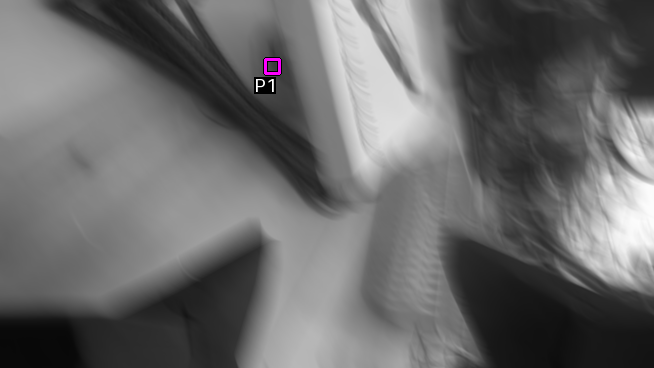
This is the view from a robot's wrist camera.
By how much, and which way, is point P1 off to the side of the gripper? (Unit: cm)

3.5 left

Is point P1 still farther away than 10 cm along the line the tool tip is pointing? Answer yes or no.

No.

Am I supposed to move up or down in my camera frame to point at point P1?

up

